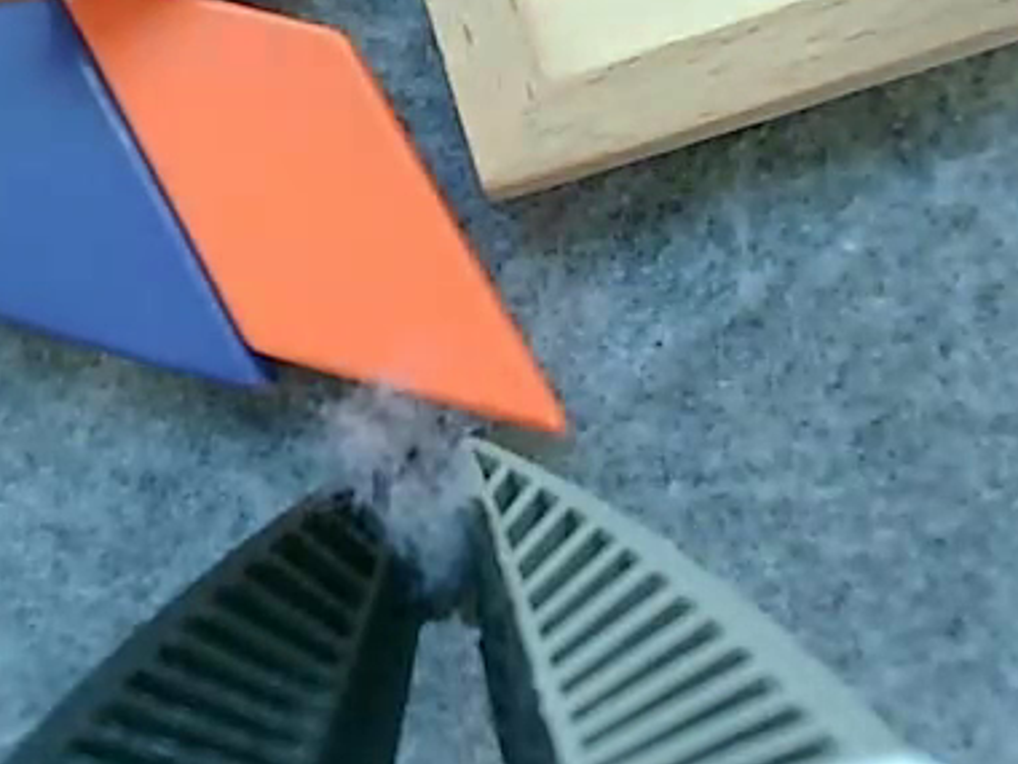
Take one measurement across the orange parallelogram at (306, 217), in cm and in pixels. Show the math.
Physical span: about 2.5 cm
Endpoints: (210, 273), (416, 154)
Apparent span = sqrt((416 - 210)^2 + (273 - 154)^2) = 238 px
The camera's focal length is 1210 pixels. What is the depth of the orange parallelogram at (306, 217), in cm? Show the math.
Distance = focal length * physical span / apparent span = 1210 * 2.5 / 238 = 12.7 cm
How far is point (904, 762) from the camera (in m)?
0.074
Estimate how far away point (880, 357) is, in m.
0.130
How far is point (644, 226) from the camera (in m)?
0.133
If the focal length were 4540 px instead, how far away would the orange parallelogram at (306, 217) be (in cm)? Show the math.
Distance = focal length * physical span / apparent span = 4540 * 2.5 / 238 = 47.7 cm
